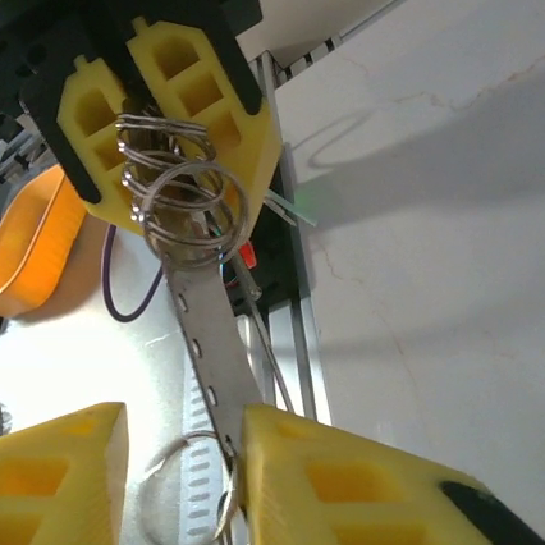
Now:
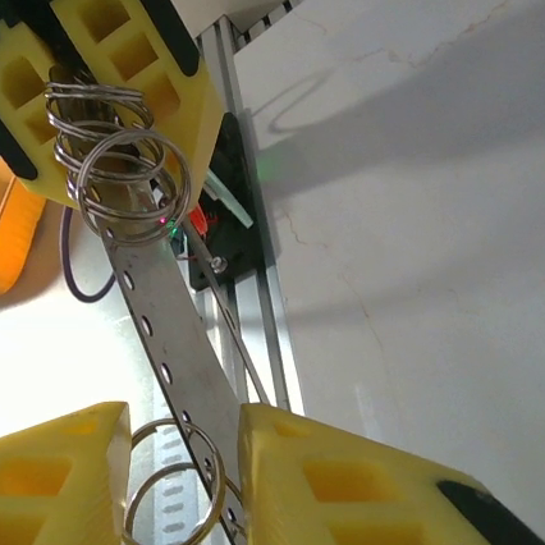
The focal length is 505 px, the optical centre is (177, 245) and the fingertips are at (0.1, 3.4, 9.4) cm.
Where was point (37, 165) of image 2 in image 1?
[101, 189]
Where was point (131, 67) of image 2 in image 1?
[197, 103]
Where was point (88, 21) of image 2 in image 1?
[161, 60]
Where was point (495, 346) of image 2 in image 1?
[530, 391]
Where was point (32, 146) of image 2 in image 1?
[98, 171]
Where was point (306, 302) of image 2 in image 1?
[339, 335]
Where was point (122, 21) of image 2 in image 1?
[192, 61]
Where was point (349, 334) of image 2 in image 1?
[382, 370]
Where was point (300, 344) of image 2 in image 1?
[332, 377]
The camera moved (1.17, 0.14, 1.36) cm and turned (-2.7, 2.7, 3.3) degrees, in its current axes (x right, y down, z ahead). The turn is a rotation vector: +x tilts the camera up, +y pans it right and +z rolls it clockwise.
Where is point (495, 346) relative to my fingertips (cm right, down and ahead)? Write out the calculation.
Same point in image 1: (530, 391)
Lens distortion: small
With the camera's turn undone = (530, 391) rotated by (2.7, -2.7, -3.3) degrees = (499, 343)
Disparity in x = 499 − 495 = 4 px, too small to triangulate
Depth by eye ≈ 25.5 cm
Right of the camera ≈ 16.3 cm
Down from the camera ≈ 5.1 cm
Offset = (right, down, depth) − fingertips = (16.3, 5.1, 25.5) − (0.1, 3.4, 9.4) = (16.2, 1.7, 16.1) cm
Between the fingers? no
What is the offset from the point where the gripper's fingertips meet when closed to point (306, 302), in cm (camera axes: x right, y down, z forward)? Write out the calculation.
Same point in image 1: (339, 335)
Lens distortion: small, but the parallax is too slight for a reliable depth
Depth by eye ≈ 34.9 cm
Right of the camera = (x − centre x) × depth / focal length = (306 − 177) × 34.9 / 505 = 8.9 cm
Down from the camera = (y − centre y) × depth / focal length = (302 − 245) × 34.9 / 505 = 3.9 cm
Offset = (right, down, depth) − fingertips = (8.9, 3.9, 34.9) − (0.1, 3.4, 9.4) = (8.8, 0.5, 25.5) cm
Between the fingers? no
